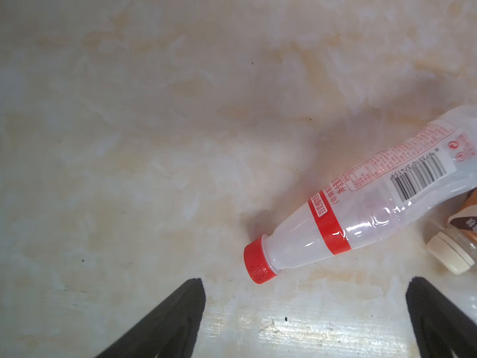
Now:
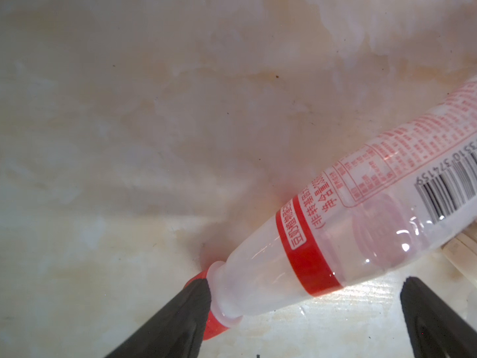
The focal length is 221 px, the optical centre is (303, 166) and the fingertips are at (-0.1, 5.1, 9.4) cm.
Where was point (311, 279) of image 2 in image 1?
[331, 239]
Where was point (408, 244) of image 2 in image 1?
[388, 217]
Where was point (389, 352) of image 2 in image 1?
[389, 330]
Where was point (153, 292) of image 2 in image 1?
[220, 255]
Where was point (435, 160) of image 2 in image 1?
[402, 165]
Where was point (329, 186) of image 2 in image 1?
[341, 181]
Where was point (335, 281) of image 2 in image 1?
[346, 242]
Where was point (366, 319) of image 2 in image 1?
[369, 298]
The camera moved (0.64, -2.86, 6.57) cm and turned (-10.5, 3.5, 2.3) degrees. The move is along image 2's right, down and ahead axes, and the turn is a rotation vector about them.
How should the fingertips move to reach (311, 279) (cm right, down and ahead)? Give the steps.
Match in image 1: (331, 239)
Lens distortion: small
With the camera's turn undone = (331, 239) rotated by (10.5, -3.5, -2.3) degrees = (318, 195)
Parallax in y = 195 − 279 = -84 px
Pixels from centre = 195 − 166 = 29 px
Depth = (focal length × move down − pixels from centre × move ahead) ÷ parallax = (221 × (-2.86) − 29 × 6.57) ÷ (-84) = (-632.06 − 190.53) ÷ (-84) = -822.59 ÷ (-84) = 9.8 cm
Right of the camera ≈ 0.3 cm
Down from the camera ≈ 4.7 cm
Offset = (right, down, depth) − fingertips = (0.3, 4.7, 9.8) − (-0.1, 5.1, 9.4) = (0.4, -0.4, 0.4) cm
Is that point where the fingertips would close? maybe
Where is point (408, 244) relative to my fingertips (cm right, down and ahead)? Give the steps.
Match in image 1: (388, 217)
Lens distortion: small
With the camera's turn undone = (388, 217) rotated by (10.5, -3.5, -2.3) degrees = (372, 172)
Parallax in y = 172 − 244 = -72 px
Pixels from centre = 172 − 166 = 6 px
Depth = (focal length × move down − pixels from centre × move ahead) ÷ parallax = (221 × (-2.86) − 6 × 6.57) ÷ (-72) = (-632.06 − 39.42) ÷ (-72) = -671.48 ÷ (-72) = 9.3 cm
Right of the camera ≈ 4.4 cm
Down from the camera ≈ 3.1 cm
Offset = (right, down, depth) − fingertips = (4.4, 3.1, 9.3) − (-0.1, 5.1, 9.4) = (4.5, -2.0, -0.1) cm
Is that point where the fingertips would close? no
